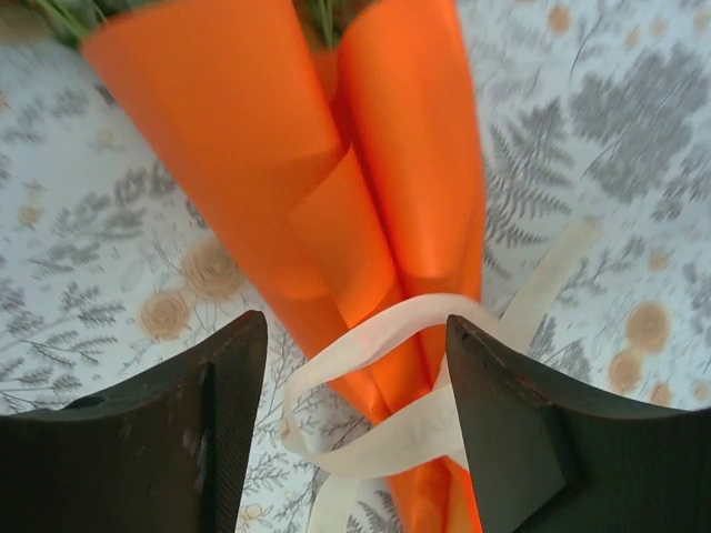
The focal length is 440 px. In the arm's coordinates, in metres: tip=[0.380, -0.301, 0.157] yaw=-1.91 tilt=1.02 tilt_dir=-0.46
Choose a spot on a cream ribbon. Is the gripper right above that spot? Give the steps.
Cream ribbon: pixel (423, 433)
Where the gripper would land: (326, 323)
Offset right in the picture ≈ 0.036 m
Offset up in the picture ≈ -0.046 m
Picture right, in the arm's axes = (cos(yaw), sin(yaw)) = (cos(-1.91), sin(-1.91)) = (-0.333, -0.943)
Picture up, in the arm's axes = (-sin(yaw), cos(yaw)) = (0.943, -0.333)
Move = offset right × picture right + offset up × picture up = 0.036 × (-0.333, -0.943) + (-0.046) × (0.943, -0.333) = (-0.055, -0.019) m
Goal = tip + move = (0.380, -0.301) + (-0.055, -0.019) = (0.325, -0.320) m
Distance to move = √((-0.055)² + (-0.019)²) = 0.058 m
Lined up (within 0.02 m)? 0.058 ≥ 0.02, so no
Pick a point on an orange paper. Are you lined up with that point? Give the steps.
Orange paper: pixel (331, 167)
Where the gripper would land: (326, 323)
Offset right in the picture ≈ -0.002 m
Offset up in the picture ≈ 0.072 m
Picture right, in the arm's axes = (cos(yaw), sin(yaw)) = (cos(-1.91), sin(-1.91)) = (-0.333, -0.943)
Picture up, in the arm's axes = (-sin(yaw), cos(yaw)) = (0.943, -0.333)
Move = offset right × picture right + offset up × picture up = -0.002 × (-0.333, -0.943) + 0.072 × (0.943, -0.333) = (0.069, -0.022) m
Goal = tip + move = (0.380, -0.301) + (0.069, -0.022) = (0.449, -0.323) m
Distance to move = √(0.069² + (-0.022)²) = 0.072 m
Lined up (within 0.02 m)? 0.072 ≥ 0.02, so no
